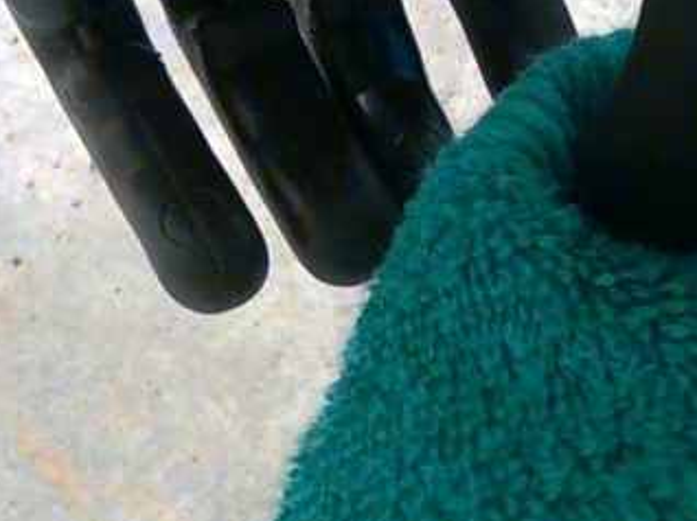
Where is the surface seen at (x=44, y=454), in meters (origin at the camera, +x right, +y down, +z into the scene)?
(-0.236, 0.153, 0.697)

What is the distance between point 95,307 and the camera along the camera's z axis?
2.387 ft

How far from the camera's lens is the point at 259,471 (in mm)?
687

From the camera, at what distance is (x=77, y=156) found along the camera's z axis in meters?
0.76

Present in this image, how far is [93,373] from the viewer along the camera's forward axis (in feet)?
2.34

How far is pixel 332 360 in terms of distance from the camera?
2.328ft

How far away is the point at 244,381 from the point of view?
2.320 feet

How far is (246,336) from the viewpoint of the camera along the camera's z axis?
717mm

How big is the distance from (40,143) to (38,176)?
0.03m

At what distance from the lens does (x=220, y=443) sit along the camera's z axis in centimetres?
69.4

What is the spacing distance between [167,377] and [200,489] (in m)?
0.09

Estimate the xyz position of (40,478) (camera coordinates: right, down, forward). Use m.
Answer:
(-0.238, 0.170, 0.692)

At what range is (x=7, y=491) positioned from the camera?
0.69 m

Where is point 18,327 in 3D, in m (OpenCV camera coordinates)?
(-0.265, 0.055, 0.726)
